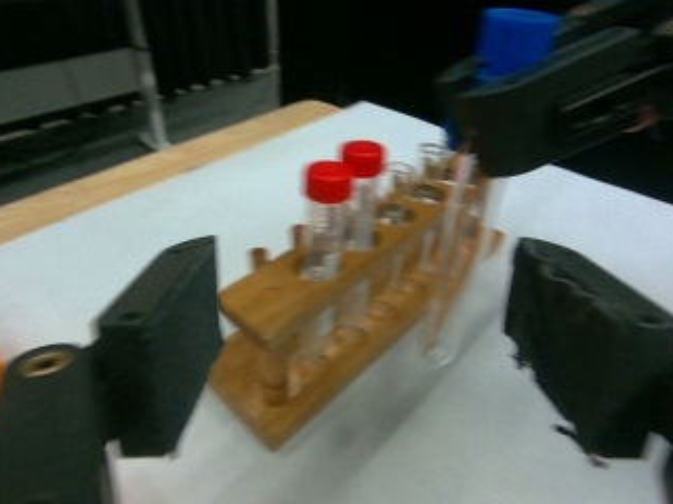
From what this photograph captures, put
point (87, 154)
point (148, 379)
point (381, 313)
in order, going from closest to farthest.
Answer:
point (148, 379), point (381, 313), point (87, 154)

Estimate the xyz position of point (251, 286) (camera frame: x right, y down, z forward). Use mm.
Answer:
(-37, 15, 196)

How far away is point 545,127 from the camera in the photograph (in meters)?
0.110

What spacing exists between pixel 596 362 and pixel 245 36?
264.9 centimetres

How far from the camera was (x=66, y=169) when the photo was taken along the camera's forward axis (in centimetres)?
167.1

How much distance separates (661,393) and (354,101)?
140.3 centimetres

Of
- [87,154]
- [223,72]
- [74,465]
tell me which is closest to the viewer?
[74,465]

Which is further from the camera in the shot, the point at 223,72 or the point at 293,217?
the point at 223,72

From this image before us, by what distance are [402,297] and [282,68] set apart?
56.19 inches

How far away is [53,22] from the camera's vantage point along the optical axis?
164.9 cm

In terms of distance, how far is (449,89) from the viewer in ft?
0.406

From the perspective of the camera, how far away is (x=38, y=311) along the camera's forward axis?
29.2 cm

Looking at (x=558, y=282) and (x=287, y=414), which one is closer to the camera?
(x=558, y=282)

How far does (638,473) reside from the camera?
229 mm

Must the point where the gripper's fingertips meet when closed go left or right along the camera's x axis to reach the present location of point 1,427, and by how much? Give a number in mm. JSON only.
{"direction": "left", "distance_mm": 46}

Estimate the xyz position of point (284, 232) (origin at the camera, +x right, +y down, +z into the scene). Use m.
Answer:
(-0.043, -0.016, 0.374)

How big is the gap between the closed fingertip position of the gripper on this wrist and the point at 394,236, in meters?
0.121

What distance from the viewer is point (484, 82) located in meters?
0.122

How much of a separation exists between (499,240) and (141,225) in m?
0.289

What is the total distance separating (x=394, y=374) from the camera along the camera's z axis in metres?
0.268

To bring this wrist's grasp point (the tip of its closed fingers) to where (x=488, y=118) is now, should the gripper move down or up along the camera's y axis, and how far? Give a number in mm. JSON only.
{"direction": "up", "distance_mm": 38}

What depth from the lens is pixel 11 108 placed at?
1.413 m

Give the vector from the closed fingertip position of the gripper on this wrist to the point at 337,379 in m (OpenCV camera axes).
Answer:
(-0.006, 0.062, 0.133)

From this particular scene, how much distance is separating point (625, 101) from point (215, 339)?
11.0 centimetres

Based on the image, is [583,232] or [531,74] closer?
[531,74]

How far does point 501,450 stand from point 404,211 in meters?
0.133

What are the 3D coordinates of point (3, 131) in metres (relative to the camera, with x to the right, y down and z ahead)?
(-1.360, -0.494, 1.794)
